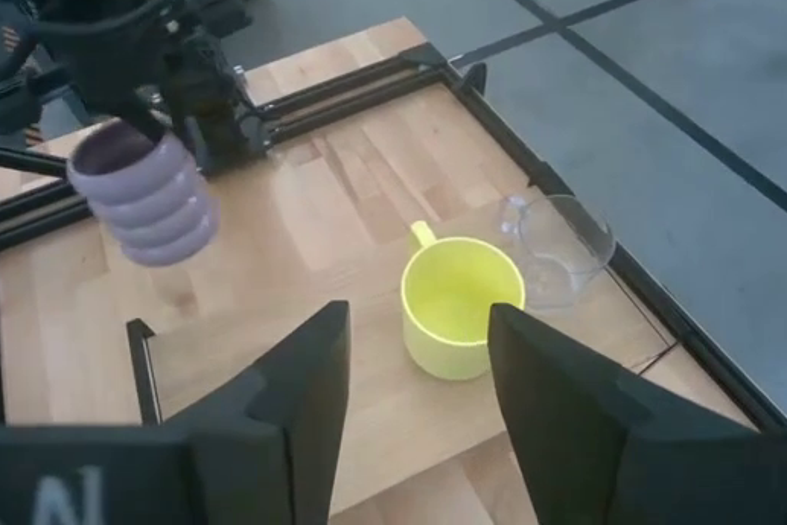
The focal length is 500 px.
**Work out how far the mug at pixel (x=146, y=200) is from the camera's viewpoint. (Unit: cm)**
about 38.5 cm

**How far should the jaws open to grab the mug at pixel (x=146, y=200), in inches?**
about 3.4 in

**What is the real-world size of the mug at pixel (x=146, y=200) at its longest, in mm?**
about 126 mm

